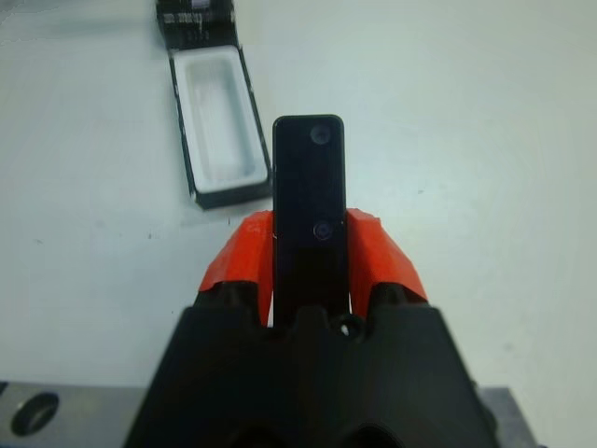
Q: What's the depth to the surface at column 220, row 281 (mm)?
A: 76 mm
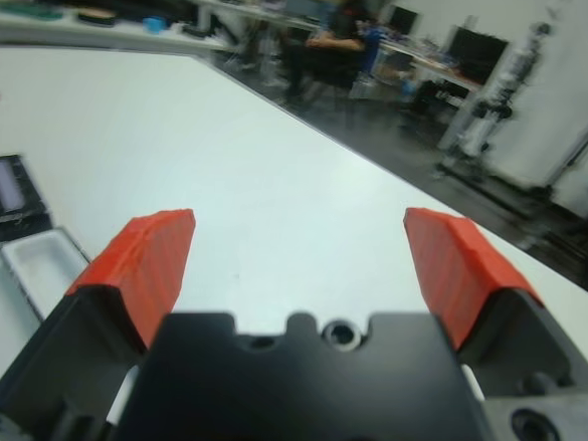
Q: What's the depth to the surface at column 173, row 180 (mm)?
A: 382 mm
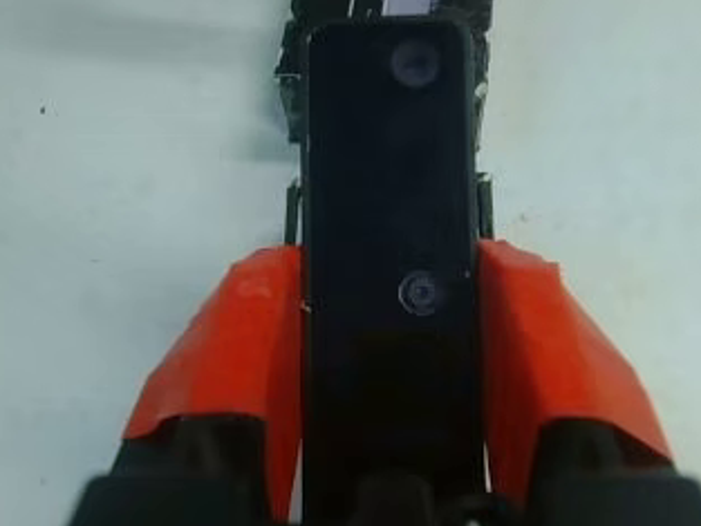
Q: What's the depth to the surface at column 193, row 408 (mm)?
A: 75 mm
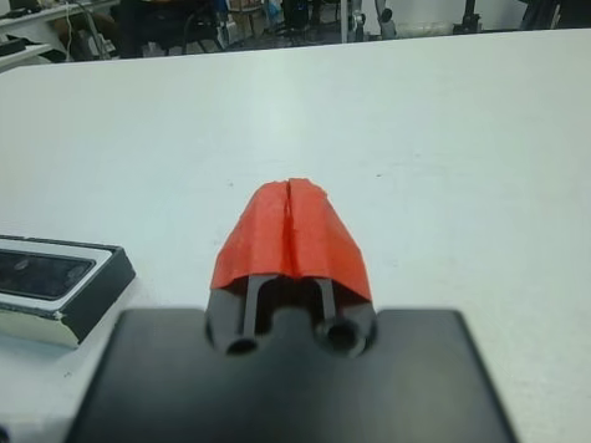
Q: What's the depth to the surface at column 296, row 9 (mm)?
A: 2937 mm
